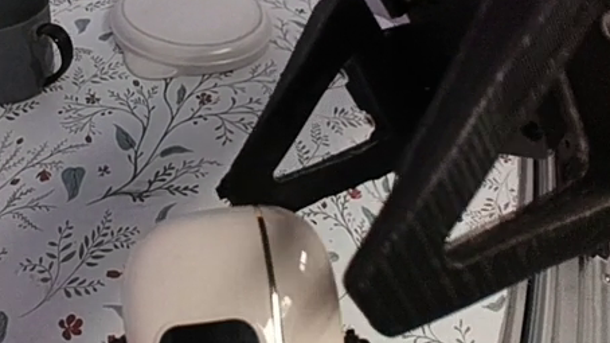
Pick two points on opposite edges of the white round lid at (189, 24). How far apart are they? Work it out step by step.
Actual span ≈ 17.5 cm
Edges: (113, 33), (269, 15)
Apparent span = √((269 - 113)² + (33 - 15)²) = 157 px
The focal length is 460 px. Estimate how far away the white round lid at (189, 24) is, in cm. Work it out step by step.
Distance = focal length · actual span / apparent span = 460 · 17.5 / 157 = 51.3 cm
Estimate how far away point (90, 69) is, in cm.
44.4
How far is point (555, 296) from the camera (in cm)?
31.9
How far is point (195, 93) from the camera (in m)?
0.438
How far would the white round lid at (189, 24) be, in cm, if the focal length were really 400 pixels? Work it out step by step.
Distance = focal length · actual span / apparent span = 400 · 17.5 / 157 = 44.6 cm
